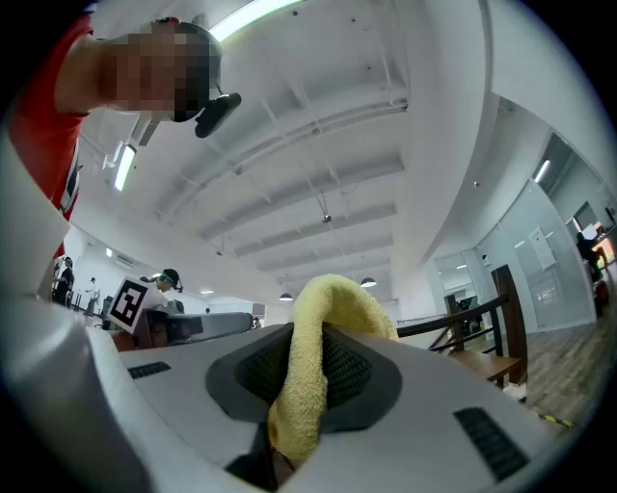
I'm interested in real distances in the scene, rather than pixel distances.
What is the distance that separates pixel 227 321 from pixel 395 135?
3174mm

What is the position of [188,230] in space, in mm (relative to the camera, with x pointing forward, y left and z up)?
(3739, 3671, 639)

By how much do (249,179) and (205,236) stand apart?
2.678 meters

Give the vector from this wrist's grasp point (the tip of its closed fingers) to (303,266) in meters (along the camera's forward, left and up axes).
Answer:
(5.899, 0.150, -0.581)

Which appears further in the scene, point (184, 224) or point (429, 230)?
point (184, 224)

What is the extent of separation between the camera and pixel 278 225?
4.160 meters

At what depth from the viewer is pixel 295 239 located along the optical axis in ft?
14.704

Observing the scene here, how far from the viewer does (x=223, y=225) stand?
12.435 feet

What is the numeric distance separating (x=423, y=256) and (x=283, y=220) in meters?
3.521

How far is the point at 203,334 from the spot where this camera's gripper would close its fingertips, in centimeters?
12.2

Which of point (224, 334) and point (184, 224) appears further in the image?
point (184, 224)

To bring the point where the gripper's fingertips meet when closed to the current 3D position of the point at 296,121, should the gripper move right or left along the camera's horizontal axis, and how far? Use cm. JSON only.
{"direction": "left", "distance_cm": 14.0}

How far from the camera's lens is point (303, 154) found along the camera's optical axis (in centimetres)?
229.9

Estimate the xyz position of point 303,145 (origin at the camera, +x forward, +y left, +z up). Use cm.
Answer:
(214.9, 6.4, 179.7)

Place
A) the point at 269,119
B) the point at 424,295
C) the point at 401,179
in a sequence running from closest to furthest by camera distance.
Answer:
the point at 269,119 → the point at 401,179 → the point at 424,295

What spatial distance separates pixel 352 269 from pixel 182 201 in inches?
254.75

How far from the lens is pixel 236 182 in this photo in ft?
8.725

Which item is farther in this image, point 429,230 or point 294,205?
point 294,205

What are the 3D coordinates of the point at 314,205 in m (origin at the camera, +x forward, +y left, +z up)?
(3.499, -0.194, 1.134)

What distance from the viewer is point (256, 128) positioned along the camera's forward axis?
169.7 cm

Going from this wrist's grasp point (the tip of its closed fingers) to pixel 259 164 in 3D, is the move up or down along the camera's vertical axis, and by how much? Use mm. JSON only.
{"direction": "up", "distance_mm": 1512}

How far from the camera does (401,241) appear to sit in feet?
12.525

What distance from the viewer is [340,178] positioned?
9.065 ft

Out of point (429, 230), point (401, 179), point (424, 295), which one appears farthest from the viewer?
point (424, 295)

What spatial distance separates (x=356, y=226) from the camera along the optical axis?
13.731 feet

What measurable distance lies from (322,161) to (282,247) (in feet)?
10.671

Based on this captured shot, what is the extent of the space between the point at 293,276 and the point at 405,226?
200.80 inches
